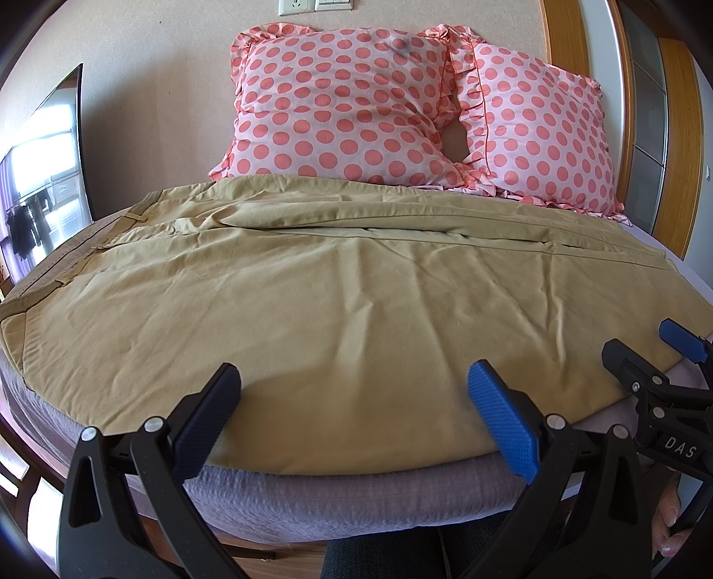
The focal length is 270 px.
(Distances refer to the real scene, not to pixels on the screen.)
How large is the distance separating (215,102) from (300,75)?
259 millimetres

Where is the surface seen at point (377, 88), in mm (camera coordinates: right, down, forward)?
(39, -365, 393)

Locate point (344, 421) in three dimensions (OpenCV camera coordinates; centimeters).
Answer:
(-0.4, 4.9, 9.5)

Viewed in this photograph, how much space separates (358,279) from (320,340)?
0.195 ft

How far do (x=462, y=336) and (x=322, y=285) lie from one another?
92 millimetres

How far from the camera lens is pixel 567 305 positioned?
15.0cm

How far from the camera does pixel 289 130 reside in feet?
1.24

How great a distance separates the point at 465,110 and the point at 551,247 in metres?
0.41

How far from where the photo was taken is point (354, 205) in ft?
0.79

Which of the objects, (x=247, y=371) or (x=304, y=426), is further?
(x=247, y=371)

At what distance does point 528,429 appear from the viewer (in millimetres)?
60

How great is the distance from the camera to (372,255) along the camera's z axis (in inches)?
8.24

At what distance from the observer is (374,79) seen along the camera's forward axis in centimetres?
38.4

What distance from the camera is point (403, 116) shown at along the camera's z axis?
0.42 m

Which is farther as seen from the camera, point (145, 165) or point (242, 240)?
point (145, 165)

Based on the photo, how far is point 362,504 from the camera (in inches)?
2.71

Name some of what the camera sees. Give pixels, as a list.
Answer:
- TV screen (40, 178)

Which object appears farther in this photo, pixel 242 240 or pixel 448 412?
pixel 242 240
